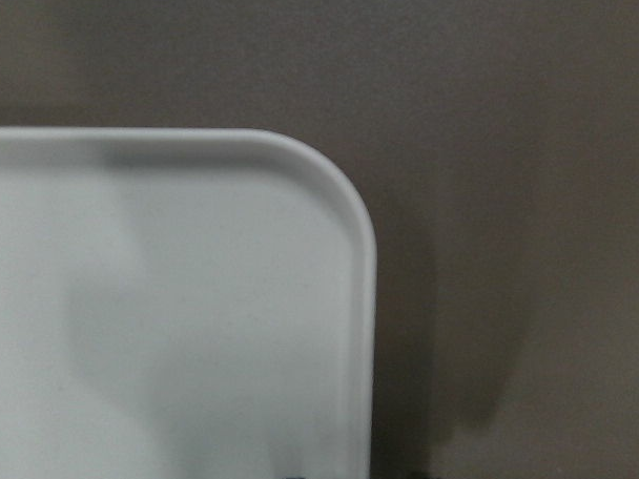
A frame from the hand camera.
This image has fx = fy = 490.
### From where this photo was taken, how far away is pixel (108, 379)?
Roughly 143 millimeters from the viewpoint.

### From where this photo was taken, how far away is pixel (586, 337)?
Roughly 149 millimeters from the viewpoint.

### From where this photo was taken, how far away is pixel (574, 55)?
Roughly 133 millimeters from the viewpoint.

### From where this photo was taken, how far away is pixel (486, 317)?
Roughly 148 millimeters from the viewpoint.

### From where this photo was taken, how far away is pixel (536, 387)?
Roughly 152 millimeters from the viewpoint.

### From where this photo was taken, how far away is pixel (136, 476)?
Roughly 148 millimeters from the viewpoint.

